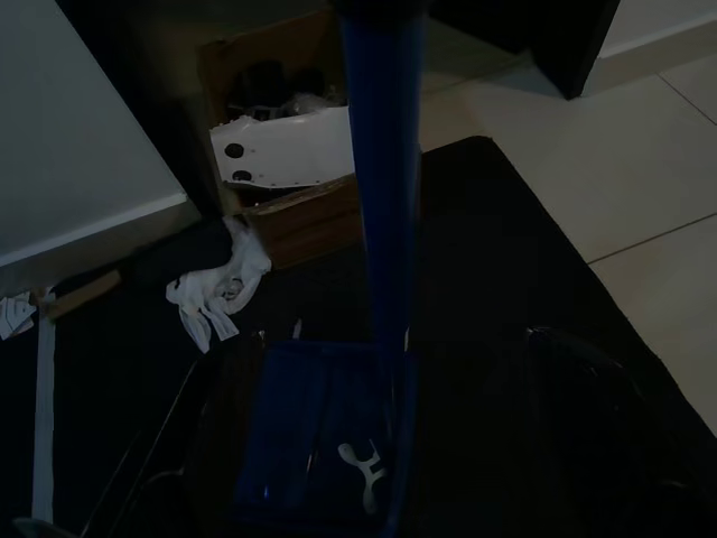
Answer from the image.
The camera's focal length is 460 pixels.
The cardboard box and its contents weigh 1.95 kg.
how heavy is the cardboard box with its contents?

It's 1.95 kg with its contents.

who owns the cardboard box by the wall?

Can't tell from the photo who owns the box.

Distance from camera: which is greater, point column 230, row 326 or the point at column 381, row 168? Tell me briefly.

The more distant is point column 230, row 326.

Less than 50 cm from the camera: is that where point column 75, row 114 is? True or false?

false

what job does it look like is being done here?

Possibly sweeping up into a dustpan.

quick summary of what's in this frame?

A dim view down onto a dark mat on a tiled floor, with a blue pole and blue tray-like piece in the middle, an open cardboard box of odds and ends behind, and a crumpled white plastic bag beside it.

